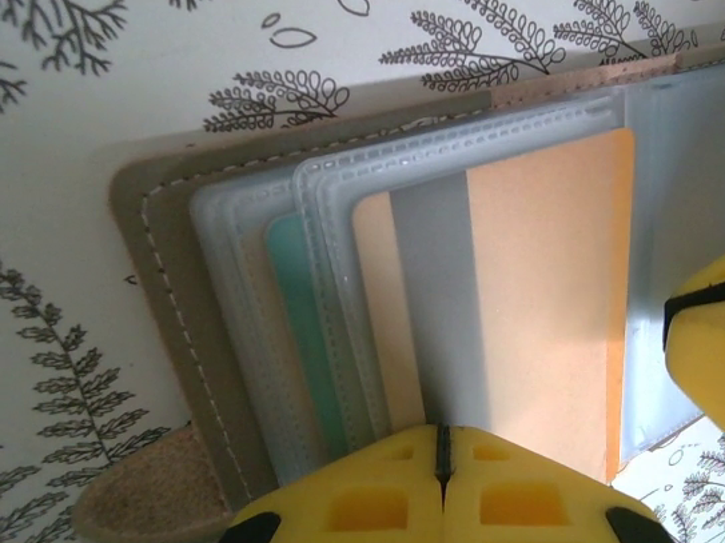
**How much must you move, and which ways, to put your fingers on the orange card at [548, 288]? Measure in cm.**
It's 2.0 centimeters to the right, 2.4 centimeters up and 1.8 centimeters forward.

**In the hand cam, gripper up or down to aim squarely at the card holder at [162, 276]?**
Move up in the image.

**Camera view: the card holder at [162, 276] left or right of the gripper?**
Left, I think.

**distance camera the card holder at [162, 276]
Measure in cm.**
That's 7.1 centimeters.

